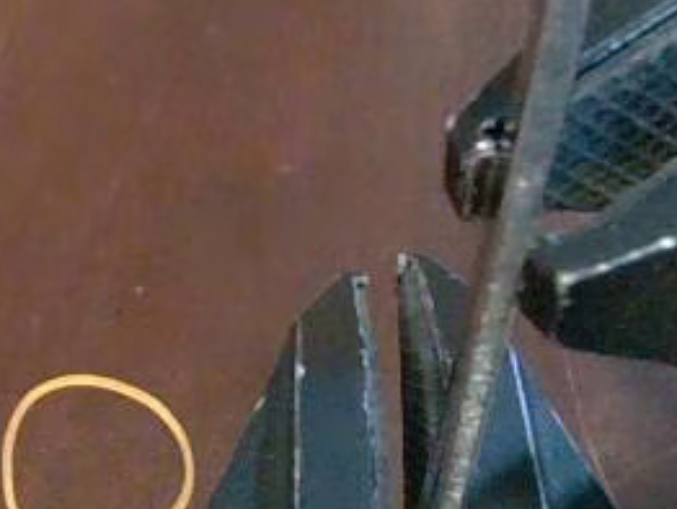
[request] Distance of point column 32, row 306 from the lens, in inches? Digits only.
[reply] 9.0
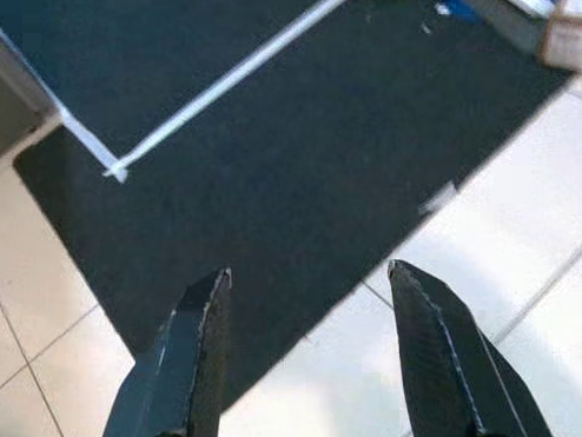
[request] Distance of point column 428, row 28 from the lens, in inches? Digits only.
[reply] 41.5
